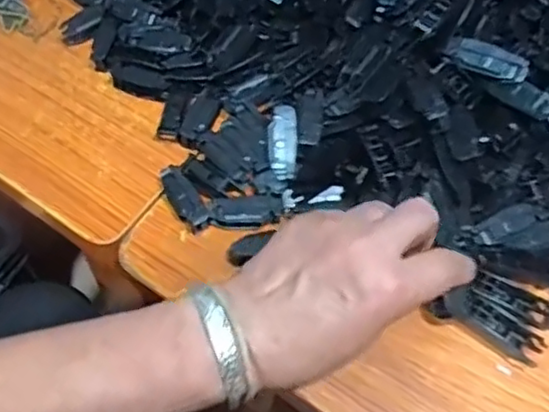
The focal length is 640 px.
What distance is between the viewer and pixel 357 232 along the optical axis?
335mm

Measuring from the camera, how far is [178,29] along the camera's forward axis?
1.617 feet

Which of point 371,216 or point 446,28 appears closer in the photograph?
point 371,216

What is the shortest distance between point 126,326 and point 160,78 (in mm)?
218

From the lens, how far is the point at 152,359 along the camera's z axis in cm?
30.6

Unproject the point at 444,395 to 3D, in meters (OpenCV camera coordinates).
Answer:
(0.094, 0.107, 0.384)

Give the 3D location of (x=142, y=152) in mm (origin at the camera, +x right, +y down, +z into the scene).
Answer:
(-96, -39, 453)

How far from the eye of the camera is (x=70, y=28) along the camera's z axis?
1.635ft

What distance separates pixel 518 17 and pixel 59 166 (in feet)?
1.08

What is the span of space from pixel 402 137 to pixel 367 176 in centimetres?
3.7

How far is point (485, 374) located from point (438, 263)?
0.293ft

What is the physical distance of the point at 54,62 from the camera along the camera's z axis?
0.49 m

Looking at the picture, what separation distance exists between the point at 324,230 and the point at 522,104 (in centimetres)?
16.9

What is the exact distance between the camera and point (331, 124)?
0.42 m

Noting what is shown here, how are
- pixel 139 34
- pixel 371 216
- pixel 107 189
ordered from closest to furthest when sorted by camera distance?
pixel 371 216 < pixel 107 189 < pixel 139 34

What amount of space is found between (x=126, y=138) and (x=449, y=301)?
0.24m

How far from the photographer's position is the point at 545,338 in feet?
1.31

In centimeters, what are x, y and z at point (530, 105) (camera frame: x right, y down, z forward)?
(15.6, -6.3, 41.9)

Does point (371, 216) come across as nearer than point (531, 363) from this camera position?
Yes

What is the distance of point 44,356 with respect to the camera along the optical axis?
30.2cm

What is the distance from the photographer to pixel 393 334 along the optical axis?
39.4 centimetres

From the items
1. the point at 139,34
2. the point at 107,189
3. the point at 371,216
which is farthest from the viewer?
the point at 139,34
